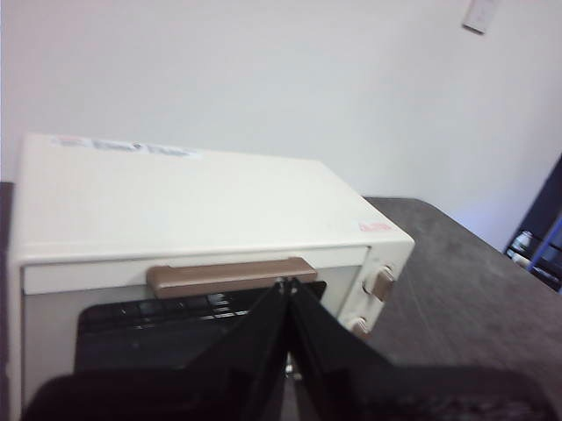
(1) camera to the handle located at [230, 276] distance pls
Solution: 29.3 centimetres.
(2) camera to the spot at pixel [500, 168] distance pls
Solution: 124.5 centimetres.
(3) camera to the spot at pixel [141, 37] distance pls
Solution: 63.3 centimetres.
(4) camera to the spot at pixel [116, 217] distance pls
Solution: 30.1 centimetres.
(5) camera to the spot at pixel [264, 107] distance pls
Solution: 79.3 centimetres.
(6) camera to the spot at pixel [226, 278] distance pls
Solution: 29.0 centimetres.
